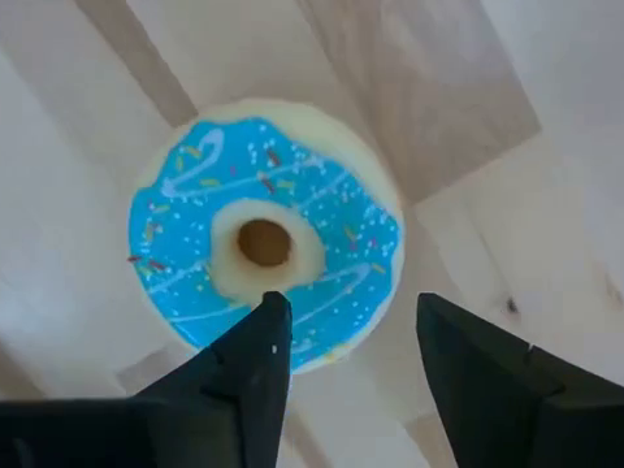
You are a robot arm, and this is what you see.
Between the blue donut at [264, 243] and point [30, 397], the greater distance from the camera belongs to point [30, 397].
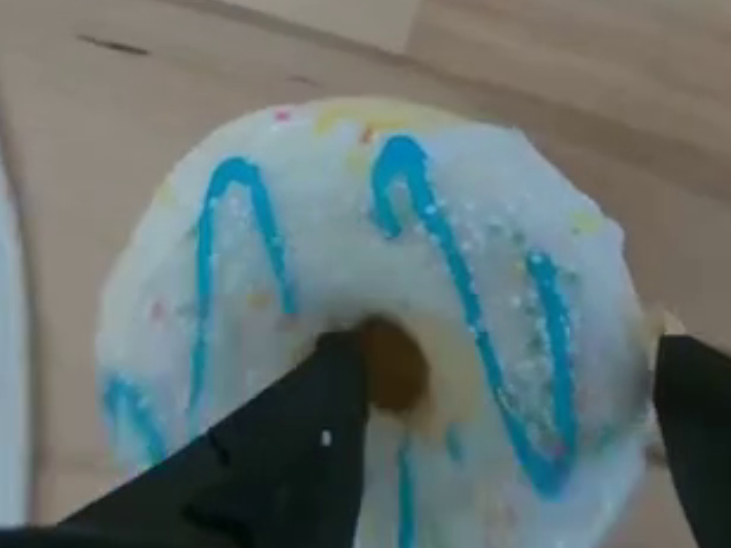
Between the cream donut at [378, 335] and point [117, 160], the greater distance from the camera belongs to point [117, 160].
